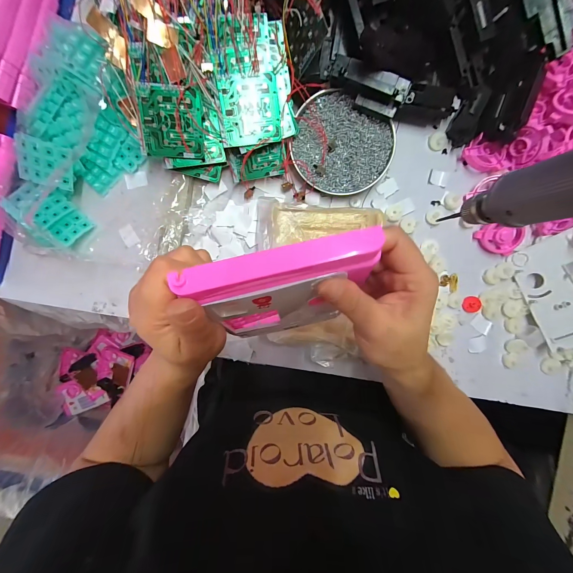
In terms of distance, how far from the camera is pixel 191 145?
0.308 meters

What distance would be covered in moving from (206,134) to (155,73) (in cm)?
7.4

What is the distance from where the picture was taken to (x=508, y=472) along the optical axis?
10.32 inches

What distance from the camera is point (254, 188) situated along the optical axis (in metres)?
0.352

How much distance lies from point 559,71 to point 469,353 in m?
0.373

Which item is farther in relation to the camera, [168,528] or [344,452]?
[344,452]

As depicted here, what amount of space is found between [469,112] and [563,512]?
0.600 metres

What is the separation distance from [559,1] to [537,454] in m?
0.849

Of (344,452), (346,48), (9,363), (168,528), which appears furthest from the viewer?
(9,363)

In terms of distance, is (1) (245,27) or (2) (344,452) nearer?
(2) (344,452)

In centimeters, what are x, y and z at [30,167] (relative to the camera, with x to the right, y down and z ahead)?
(-31.3, -14.6, 30.7)

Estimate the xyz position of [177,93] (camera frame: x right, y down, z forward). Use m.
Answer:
(-0.124, -0.218, 0.283)

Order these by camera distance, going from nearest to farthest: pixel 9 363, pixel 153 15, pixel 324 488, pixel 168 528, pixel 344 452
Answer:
pixel 168 528
pixel 324 488
pixel 344 452
pixel 153 15
pixel 9 363

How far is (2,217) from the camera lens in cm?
32.3

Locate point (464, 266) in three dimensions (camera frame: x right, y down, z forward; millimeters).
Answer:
(252, -29, 355)

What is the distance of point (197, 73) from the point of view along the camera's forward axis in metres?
0.280

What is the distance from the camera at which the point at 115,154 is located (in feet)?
1.092

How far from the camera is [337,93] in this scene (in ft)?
1.074

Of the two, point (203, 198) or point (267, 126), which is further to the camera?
point (203, 198)

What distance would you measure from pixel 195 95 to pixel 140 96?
60mm

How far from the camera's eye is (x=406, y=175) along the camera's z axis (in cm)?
35.3

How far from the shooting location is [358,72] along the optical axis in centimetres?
29.4

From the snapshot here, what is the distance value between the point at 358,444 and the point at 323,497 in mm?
53
